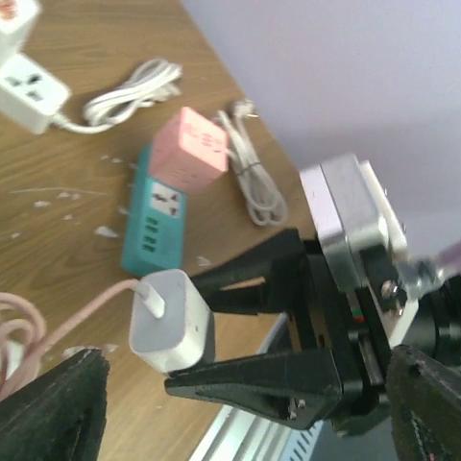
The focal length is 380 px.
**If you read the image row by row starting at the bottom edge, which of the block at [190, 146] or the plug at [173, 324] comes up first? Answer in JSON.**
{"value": "the plug"}

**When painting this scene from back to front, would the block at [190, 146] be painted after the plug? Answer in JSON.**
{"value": "no"}

